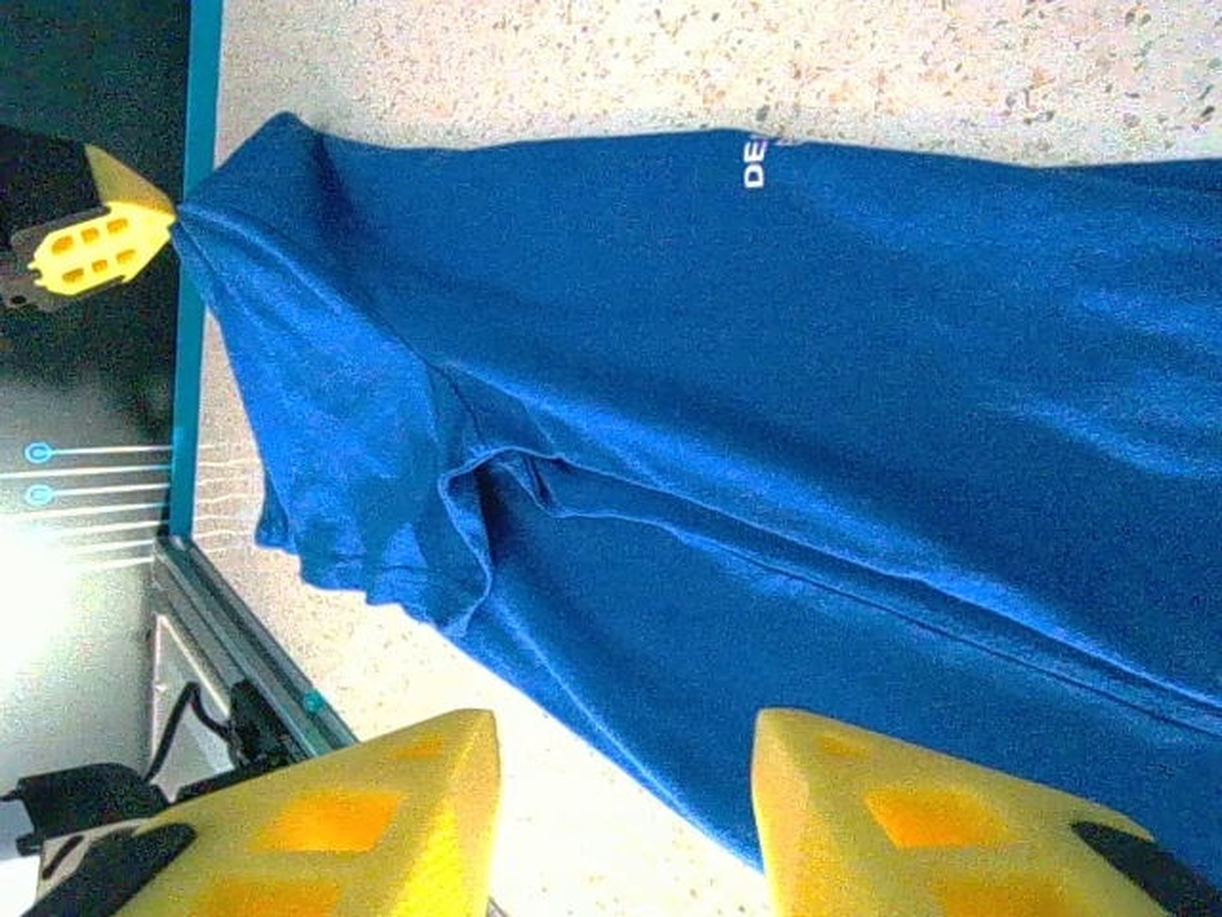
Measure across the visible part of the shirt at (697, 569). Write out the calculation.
Real span: about 22.3 cm
Endpoints: (685, 817), (719, 132)
Span in pixels = sqrt((719 - 685)^2 + (817 - 132)^2) = 686 px
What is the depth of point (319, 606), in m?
0.46
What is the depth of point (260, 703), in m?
0.52
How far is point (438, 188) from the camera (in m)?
0.33
